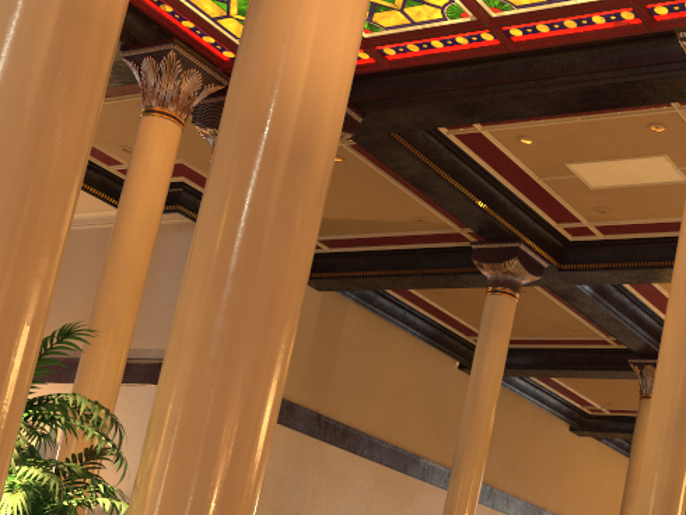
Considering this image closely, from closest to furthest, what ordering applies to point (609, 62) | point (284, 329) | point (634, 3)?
point (284, 329) < point (634, 3) < point (609, 62)

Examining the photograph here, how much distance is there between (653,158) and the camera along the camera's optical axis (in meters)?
11.4

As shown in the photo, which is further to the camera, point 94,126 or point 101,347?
point 101,347

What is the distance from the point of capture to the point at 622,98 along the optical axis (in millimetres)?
9867

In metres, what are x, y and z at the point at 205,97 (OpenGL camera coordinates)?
(-1.16, 1.33, -11.25)

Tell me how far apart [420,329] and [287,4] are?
1428 centimetres

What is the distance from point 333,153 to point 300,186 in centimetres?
20

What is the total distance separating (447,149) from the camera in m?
12.2

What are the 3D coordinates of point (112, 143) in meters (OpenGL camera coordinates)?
(-2.45, 1.17, -14.27)

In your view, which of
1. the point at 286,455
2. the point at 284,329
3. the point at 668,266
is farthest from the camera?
the point at 286,455

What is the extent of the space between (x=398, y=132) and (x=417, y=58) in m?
0.96

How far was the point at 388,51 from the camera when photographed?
423 inches

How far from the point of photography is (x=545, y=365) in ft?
59.5

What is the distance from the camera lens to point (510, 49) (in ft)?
33.1

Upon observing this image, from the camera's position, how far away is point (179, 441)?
3441 mm

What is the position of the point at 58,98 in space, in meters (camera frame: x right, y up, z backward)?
(-0.65, 0.35, -3.09)

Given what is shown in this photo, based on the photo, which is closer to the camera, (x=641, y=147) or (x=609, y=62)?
(x=609, y=62)

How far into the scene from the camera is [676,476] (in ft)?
25.0

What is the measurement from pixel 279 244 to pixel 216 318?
28 cm

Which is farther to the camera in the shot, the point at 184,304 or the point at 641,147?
the point at 641,147

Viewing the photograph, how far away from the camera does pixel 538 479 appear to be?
21.0 meters

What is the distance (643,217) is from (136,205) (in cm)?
521

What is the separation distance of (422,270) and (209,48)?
15.3ft
